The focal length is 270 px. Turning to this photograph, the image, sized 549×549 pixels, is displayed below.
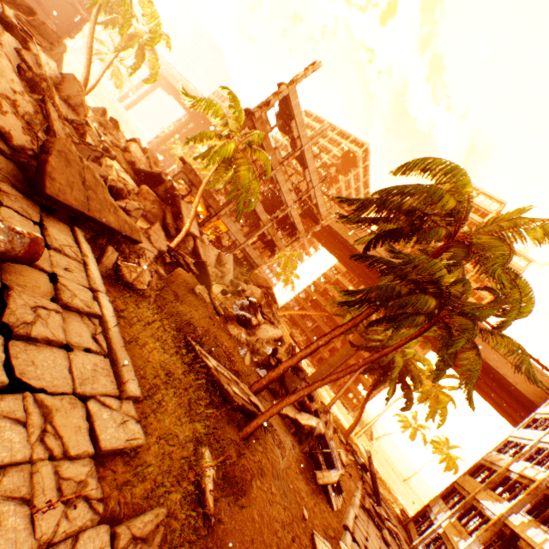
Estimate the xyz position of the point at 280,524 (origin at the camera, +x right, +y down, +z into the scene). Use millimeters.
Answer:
(176, 6853, 7523)

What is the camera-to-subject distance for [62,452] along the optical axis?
318 cm

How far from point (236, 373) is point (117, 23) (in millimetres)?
30584

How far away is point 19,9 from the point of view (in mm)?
12695

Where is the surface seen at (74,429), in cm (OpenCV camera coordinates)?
(-254, 196, 348)

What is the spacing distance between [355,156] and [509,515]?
224 feet

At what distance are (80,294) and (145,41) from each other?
28121 millimetres

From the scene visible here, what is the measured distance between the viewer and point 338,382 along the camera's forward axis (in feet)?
173

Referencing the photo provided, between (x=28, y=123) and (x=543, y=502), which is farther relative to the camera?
(x=543, y=502)

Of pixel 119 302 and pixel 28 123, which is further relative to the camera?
pixel 28 123

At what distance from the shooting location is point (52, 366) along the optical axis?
3857 millimetres

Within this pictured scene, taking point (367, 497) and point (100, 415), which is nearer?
point (100, 415)

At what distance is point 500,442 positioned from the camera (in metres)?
23.4

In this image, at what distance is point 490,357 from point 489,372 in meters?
2.44

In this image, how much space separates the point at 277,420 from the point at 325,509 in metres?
3.69

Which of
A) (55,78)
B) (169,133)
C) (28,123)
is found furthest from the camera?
(169,133)

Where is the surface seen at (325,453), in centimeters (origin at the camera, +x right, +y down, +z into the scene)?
(253, 886, 1360)

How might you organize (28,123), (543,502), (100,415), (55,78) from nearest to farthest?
(100,415) → (28,123) → (55,78) → (543,502)

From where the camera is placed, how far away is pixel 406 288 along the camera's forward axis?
813 centimetres

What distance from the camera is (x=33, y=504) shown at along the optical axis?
263 centimetres

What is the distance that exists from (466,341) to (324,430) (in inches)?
394

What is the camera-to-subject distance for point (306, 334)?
5347cm

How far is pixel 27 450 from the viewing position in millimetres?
2879
